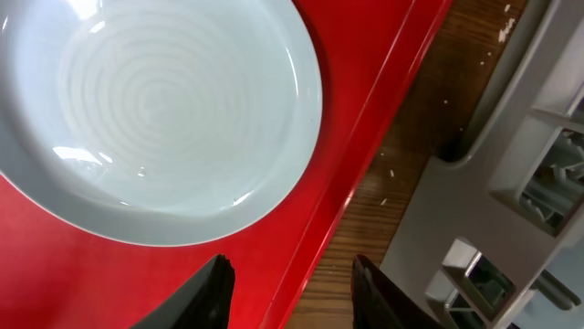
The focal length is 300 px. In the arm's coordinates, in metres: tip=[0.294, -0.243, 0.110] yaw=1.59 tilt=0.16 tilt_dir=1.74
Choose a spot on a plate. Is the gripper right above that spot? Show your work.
Plate: at (161, 94)
Where the gripper would land: (264, 144)
Error right in the image ≈ -0.060 m
Error up in the image ≈ 0.034 m
Image right, in the arm's axes = (cos(yaw), sin(yaw)) = (cos(1.59), sin(1.59)) = (-0.019, 1.000)
Image up, in the arm's axes = (-sin(yaw), cos(yaw)) = (-1.000, -0.019)
Move = error right * image right + error up * image up = -0.060 * (-0.019, 1.000) + 0.034 * (-1.000, -0.019) = (-0.033, -0.061) m
Target = tip + move = (0.294, -0.243) + (-0.033, -0.061) = (0.261, -0.304) m
Distance to move = sqrt((-0.033)^2 + (-0.061)^2) = 0.069 m
Lined up (within 0.02 m)? 0.069 >= 0.02, so no
